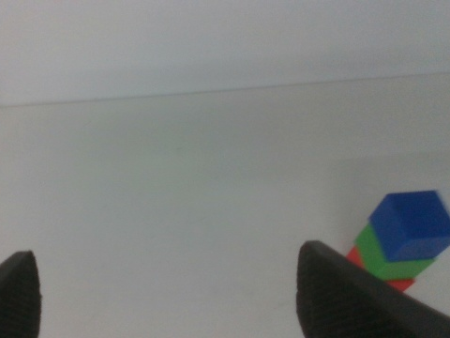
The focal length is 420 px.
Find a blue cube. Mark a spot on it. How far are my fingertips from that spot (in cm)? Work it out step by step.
Where the fingertips would meet: at (176, 273), depth ≈ 11.9 cm
Blue cube: at (412, 221), depth ≈ 39.4 cm
Ahead = object depth - fingertip depth = 39.4 - 11.9 = 27.5 cm
Right of the fingertips ≈ 22.6 cm
Down from the fingertips ≈ 1.8 cm
Total distance = √(ahead² + right² + down²) = √(27.5² + 22.6² + 1.8²) = 35.6 cm
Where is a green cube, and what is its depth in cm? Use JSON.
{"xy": [388, 270], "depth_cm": 43.4}
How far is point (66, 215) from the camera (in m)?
0.594
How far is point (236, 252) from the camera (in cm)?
54.7
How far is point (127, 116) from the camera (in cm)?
70.2
